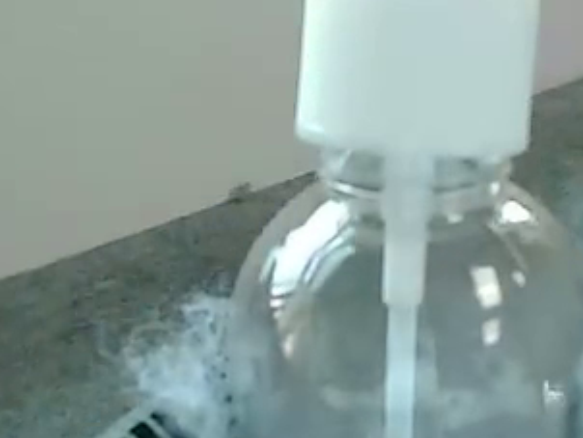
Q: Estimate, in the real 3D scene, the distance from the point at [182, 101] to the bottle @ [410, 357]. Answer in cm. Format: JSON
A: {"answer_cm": 36.6}
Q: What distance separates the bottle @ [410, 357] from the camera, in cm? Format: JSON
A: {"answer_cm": 9.5}
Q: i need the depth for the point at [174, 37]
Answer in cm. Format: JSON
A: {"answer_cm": 43.1}
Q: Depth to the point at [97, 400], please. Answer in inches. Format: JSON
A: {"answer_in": 14.0}
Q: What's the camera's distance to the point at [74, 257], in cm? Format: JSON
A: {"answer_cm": 45.1}
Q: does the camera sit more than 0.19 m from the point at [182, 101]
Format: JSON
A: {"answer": true}
